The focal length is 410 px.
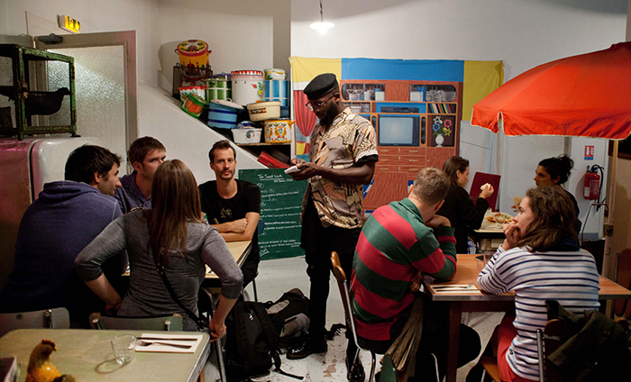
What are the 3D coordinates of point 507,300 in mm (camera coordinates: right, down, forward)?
(946, 541, 2035)

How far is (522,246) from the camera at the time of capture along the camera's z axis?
71.7 inches

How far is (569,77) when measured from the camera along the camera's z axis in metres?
2.40

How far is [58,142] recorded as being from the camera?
279cm

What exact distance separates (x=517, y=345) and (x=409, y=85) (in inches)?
148

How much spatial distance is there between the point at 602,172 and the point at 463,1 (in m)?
2.83

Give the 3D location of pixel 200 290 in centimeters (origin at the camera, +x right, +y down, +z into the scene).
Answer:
(-67, 58, 240)

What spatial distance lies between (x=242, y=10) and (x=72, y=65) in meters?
3.26

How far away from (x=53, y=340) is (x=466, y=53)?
5.00m

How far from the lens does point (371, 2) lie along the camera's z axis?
491 cm

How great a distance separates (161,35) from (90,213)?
185 inches

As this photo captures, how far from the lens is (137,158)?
9.27 feet

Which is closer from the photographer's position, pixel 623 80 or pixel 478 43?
pixel 623 80

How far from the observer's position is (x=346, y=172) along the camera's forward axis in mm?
2594

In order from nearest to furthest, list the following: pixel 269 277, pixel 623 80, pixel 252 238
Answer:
1. pixel 623 80
2. pixel 252 238
3. pixel 269 277

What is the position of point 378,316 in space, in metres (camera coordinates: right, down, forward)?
(0.32, 0.64, 2.10)

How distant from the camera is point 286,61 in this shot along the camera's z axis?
5.91 m

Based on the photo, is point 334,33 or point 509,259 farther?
point 334,33

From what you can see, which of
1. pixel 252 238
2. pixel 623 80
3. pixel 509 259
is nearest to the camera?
pixel 509 259

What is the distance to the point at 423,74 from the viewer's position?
4.97m

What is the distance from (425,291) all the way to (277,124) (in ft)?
10.7

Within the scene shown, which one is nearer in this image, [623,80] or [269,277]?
[623,80]

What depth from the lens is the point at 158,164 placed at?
9.41 feet
